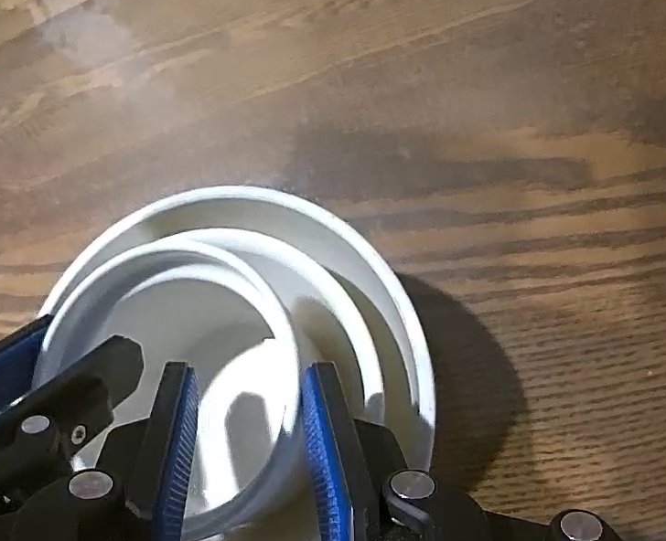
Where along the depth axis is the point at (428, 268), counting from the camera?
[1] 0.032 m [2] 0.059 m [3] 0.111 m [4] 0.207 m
[4]
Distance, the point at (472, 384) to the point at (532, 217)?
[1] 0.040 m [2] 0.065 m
[2]
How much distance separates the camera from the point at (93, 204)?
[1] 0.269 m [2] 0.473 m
[1]
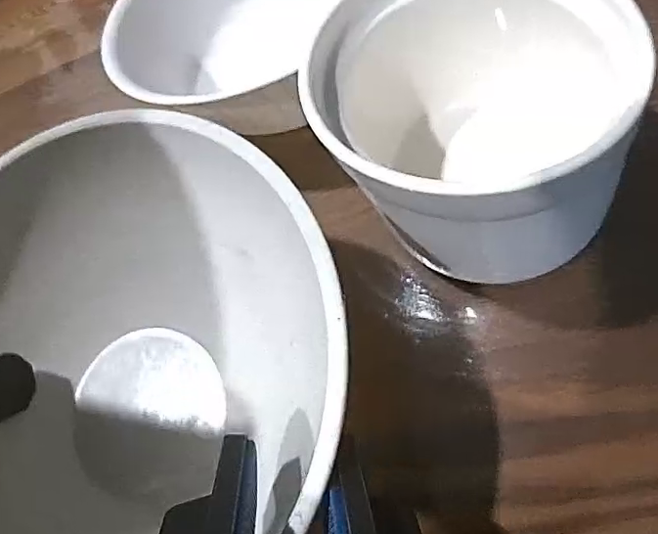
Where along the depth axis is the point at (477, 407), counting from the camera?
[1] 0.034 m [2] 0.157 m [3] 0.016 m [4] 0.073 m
[2]
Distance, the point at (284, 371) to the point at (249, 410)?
0.019 m
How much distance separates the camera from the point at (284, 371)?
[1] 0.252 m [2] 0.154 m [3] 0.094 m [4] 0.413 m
[2]
